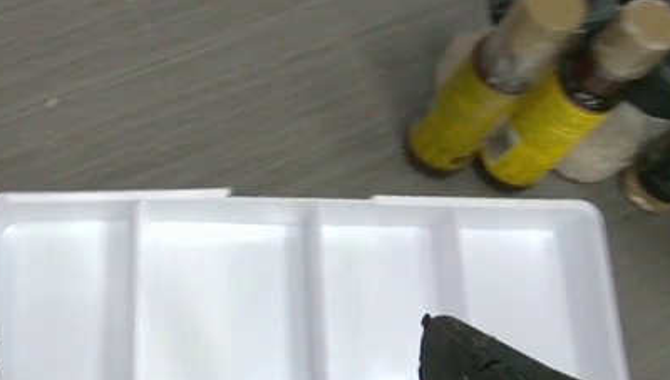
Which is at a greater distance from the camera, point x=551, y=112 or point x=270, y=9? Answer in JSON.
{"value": "point x=270, y=9"}

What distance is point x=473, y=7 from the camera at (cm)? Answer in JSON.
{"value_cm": 53.8}

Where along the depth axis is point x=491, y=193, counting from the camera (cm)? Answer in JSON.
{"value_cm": 48.3}

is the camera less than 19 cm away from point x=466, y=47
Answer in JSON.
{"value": false}

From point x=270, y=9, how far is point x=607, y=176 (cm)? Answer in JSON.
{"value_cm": 24.8}

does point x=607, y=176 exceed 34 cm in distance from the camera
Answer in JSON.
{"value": true}

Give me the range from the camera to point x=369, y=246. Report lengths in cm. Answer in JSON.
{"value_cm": 44.4}

